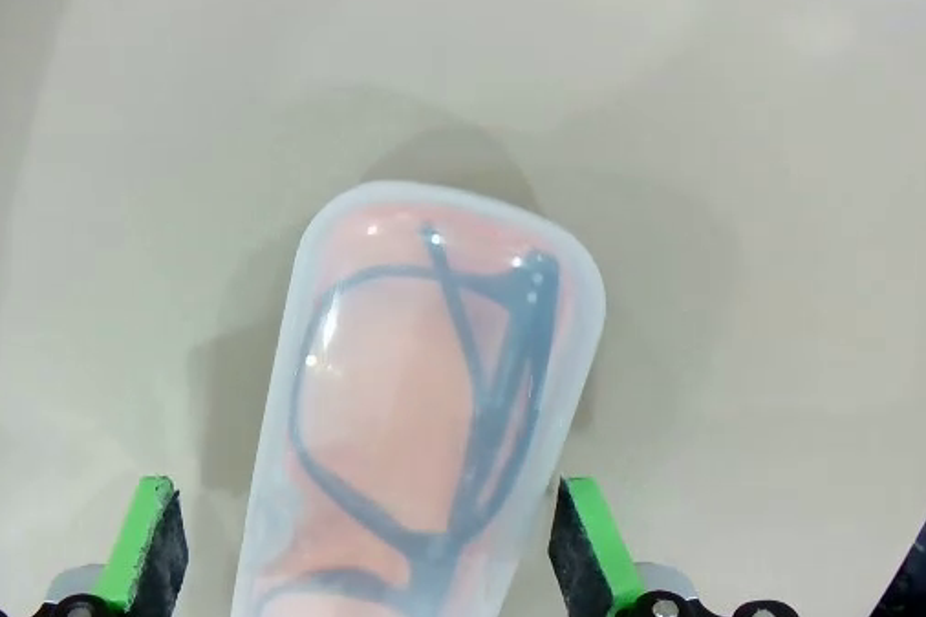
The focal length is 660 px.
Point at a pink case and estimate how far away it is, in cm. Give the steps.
Pixel: (427, 422)
Edge pixels: (259, 448), (538, 506)
Size in the image = √((538 - 259)² + (506 - 448)²) = 285 px
True size ≈ 6.9 cm
Depth = focal length × true size / size in the image = 660 × 6.9 / 285 = 16.0 cm
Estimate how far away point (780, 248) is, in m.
0.146
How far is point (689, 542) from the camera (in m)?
0.169
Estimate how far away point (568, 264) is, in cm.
14.4
